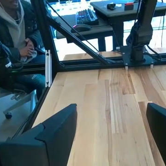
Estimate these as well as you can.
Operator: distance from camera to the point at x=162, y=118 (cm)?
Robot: 7.9 cm
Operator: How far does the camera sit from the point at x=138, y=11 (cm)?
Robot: 50.1 cm
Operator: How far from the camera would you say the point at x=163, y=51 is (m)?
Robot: 0.664 m
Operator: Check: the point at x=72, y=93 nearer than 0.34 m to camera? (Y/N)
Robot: N
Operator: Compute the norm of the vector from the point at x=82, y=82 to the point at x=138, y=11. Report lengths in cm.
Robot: 32.7 cm
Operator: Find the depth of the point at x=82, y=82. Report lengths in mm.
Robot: 588 mm
